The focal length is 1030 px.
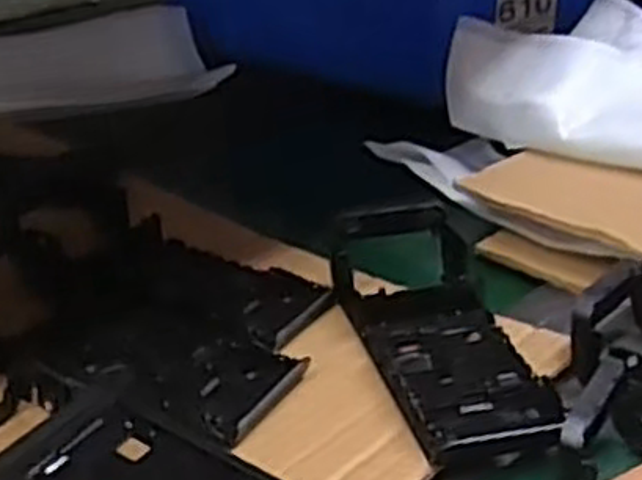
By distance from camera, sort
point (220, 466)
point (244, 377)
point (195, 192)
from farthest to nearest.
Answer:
point (195, 192) > point (244, 377) > point (220, 466)

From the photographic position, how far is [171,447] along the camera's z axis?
0.453 m

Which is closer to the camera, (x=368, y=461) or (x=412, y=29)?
(x=368, y=461)

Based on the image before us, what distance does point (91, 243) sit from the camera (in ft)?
2.142

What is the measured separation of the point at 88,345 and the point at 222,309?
85mm

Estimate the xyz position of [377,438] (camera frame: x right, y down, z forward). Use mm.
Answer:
(28, 97, 497)

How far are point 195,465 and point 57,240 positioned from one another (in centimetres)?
25.0

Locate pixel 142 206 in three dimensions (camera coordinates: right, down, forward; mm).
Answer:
(-122, -22, 701)

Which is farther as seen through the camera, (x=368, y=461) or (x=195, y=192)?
(x=195, y=192)

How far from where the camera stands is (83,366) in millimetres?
540

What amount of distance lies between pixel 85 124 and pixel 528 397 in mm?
526

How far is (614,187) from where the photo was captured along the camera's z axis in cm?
70.7

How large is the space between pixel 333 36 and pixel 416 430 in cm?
66.7

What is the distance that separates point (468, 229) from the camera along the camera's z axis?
741mm

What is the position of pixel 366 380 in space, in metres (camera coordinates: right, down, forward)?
(0.024, 0.076, 0.548)

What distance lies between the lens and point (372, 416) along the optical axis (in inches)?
20.27

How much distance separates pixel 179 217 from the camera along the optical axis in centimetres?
70.4

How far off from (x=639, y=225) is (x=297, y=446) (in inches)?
11.74

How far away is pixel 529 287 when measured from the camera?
2.209 ft

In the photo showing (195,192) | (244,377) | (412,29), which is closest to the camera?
(244,377)

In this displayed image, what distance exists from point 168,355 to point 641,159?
366mm

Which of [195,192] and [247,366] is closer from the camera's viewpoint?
[247,366]

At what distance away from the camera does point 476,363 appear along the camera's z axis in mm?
544
